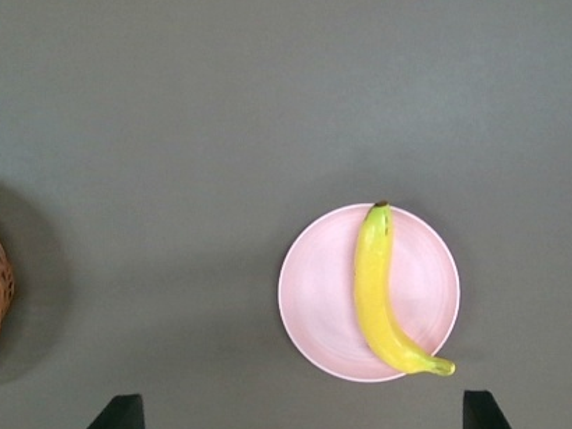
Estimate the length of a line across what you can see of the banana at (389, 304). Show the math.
Actual size ≈ 16.8 cm
Opposite edges: (359, 229), (418, 373)
Size in pixels = √((418 - 359)² + (373 - 229)²) = 156 px
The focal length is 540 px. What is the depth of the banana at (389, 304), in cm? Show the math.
Depth = focal length · actual size / size in pixels = 540 · 16.8 / 156 = 58.2 cm
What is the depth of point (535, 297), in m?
0.607
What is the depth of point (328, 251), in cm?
60.3
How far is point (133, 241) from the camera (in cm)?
61.2
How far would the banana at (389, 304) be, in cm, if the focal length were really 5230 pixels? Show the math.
Depth = focal length · actual size / size in pixels = 5230 · 16.8 / 156 = 563.2 cm
